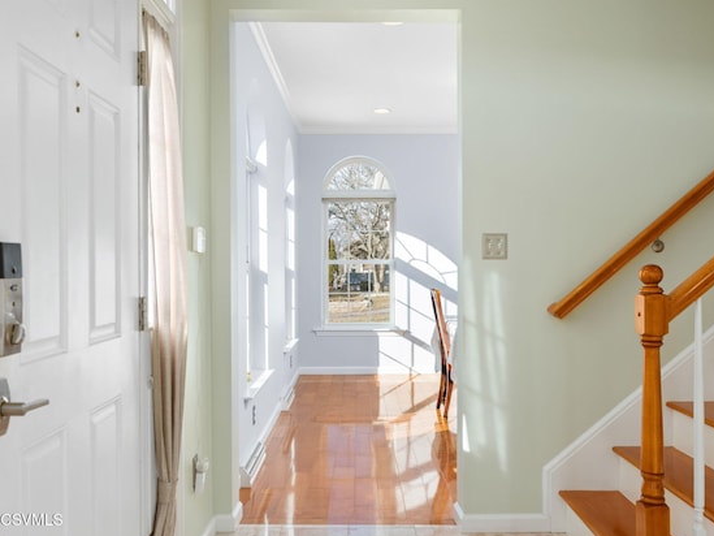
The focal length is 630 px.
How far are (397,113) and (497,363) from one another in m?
4.16

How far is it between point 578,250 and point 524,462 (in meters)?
0.99

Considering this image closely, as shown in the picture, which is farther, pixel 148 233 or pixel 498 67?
pixel 498 67

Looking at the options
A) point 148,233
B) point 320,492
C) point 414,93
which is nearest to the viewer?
point 148,233

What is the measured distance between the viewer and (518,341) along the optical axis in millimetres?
2850

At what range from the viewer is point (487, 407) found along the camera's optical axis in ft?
9.39

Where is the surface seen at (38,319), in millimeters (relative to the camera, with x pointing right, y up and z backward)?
(-726, -117, -1445)

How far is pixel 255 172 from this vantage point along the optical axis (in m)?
4.71

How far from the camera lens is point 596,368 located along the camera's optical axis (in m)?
2.85

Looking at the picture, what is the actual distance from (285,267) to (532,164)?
3670 mm

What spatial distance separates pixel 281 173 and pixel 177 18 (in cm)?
333

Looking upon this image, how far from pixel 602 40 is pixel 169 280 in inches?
84.9

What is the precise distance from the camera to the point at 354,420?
499cm

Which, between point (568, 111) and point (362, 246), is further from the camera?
point (362, 246)

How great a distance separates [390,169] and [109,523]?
19.1 feet

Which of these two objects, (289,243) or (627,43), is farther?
(289,243)

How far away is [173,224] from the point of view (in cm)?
218

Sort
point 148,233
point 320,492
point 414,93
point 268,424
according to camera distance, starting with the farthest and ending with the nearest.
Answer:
point 414,93 > point 268,424 > point 320,492 > point 148,233

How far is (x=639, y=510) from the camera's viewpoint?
6.30 feet

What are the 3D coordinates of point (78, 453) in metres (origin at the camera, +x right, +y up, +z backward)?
(-0.72, -0.48, -1.63)

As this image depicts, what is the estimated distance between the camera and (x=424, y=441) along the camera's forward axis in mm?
4383

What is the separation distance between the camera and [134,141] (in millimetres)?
2001

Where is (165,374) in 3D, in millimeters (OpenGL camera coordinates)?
(-647, -359, -2143)
